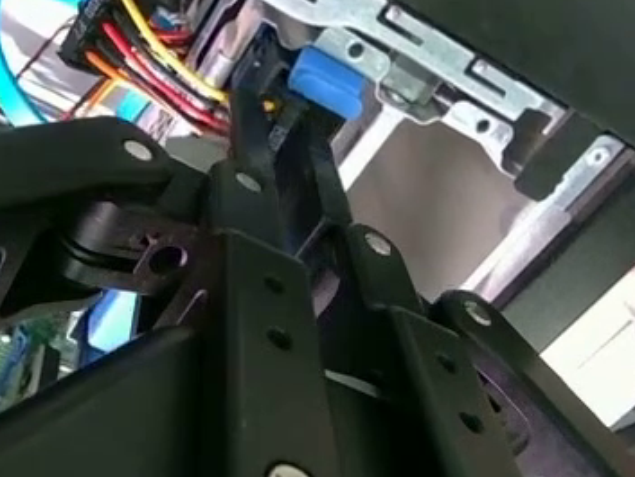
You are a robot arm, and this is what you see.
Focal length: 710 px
| the disk at (328, 83) depth (from camera) (mm) | 154 |
| distance from camera to the surface at (67, 283) (mm) | 108 |
| the surface at (587, 65) depth (mm) | 146 |
| depth order the surface at (229, 249) vs the surface at (26, 434) - farther | surface at (229, 249) |
| depth at the surface at (330, 117) (mm) | 164 |
| measured depth of the surface at (276, 432) (mm) | 72 |
